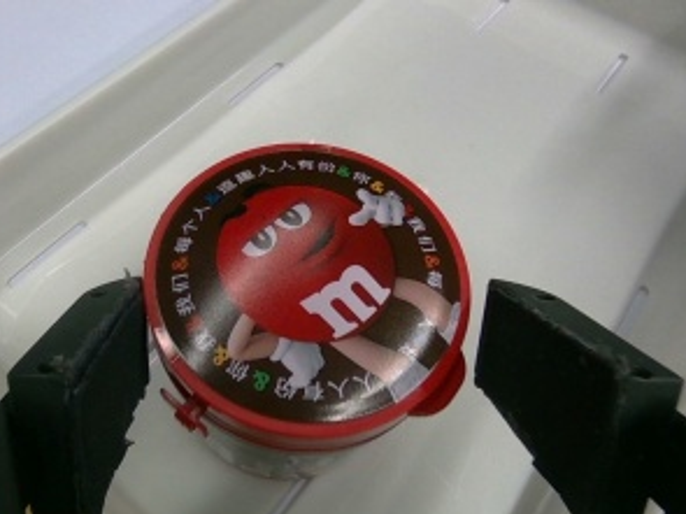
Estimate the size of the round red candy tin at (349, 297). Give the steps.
True size ≈ 5.2 cm
Edges: (147, 297), (468, 297)
Apparent size = 468 − 147 = 321 px
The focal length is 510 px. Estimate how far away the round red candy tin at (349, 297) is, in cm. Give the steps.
Distance = focal length × true size / apparent size = 510 × 5.2 / 321 = 8.3 cm
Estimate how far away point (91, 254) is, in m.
0.19
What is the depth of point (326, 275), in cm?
8.3
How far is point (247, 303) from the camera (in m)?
0.08
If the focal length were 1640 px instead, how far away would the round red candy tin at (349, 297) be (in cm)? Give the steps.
Distance = focal length × true size / apparent size = 1640 × 5.2 / 321 = 26.6 cm
